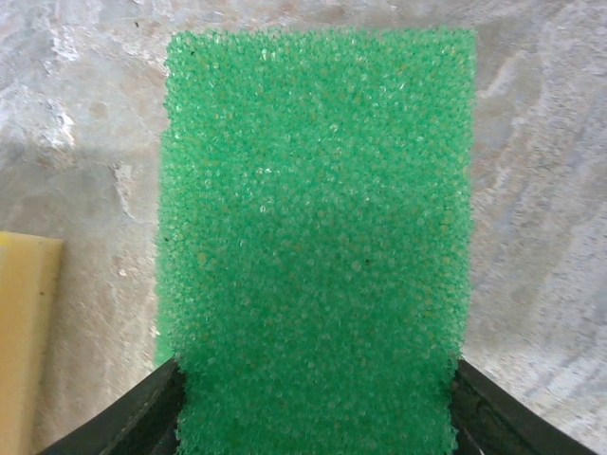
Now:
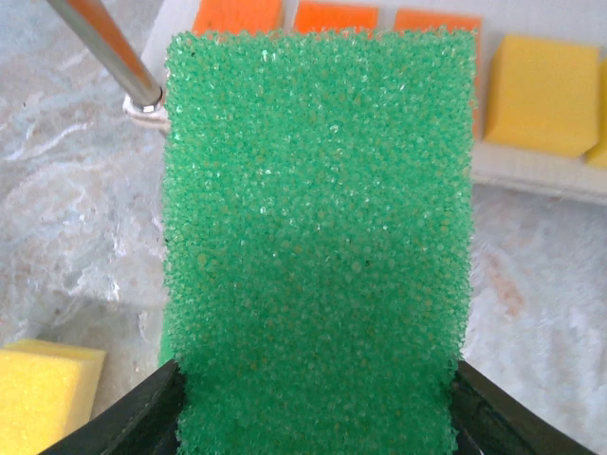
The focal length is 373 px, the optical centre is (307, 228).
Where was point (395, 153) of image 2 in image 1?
moved
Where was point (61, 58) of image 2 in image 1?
out of view
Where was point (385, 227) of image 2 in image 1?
moved
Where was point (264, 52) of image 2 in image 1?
moved
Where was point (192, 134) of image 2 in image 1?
moved
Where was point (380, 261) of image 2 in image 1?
moved
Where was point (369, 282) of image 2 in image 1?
moved
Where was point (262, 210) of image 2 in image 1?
moved
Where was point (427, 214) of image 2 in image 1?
moved
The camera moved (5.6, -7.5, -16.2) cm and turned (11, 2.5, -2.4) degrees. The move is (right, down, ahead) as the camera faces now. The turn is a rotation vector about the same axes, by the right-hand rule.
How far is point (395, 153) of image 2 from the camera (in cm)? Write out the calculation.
Match in image 1: it moved, so can't triangulate
Depth by eye ≈ 7.5 cm
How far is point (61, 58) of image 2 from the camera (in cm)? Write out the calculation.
Match in image 1: out of view, so can't triangulate
Depth by eye ≈ 40.7 cm
